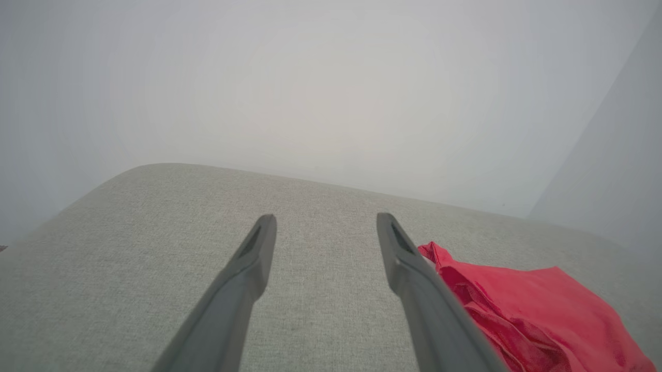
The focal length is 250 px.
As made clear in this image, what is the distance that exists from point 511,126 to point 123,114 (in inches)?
36.45

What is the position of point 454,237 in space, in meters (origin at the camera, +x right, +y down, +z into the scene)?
(0.164, 0.076, 0.330)

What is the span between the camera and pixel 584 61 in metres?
0.54

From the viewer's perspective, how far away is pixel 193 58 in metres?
0.51

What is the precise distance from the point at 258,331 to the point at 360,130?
0.49m

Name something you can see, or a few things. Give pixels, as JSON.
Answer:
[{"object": "garment", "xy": [532, 305]}]

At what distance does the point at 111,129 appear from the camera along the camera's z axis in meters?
0.58

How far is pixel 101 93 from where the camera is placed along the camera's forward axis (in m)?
0.54

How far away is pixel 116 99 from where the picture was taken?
54.3cm

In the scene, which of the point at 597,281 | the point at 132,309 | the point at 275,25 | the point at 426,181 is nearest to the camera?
the point at 132,309

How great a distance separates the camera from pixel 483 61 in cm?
54.7

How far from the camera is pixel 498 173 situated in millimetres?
687

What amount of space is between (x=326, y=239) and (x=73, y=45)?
652mm

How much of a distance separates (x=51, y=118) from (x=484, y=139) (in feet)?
3.43

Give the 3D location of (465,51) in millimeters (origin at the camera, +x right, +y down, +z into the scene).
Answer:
(292, -276, 534)

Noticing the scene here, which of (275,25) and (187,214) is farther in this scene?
(275,25)

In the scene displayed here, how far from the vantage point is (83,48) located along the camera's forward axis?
0.49m

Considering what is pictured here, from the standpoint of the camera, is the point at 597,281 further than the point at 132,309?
Yes
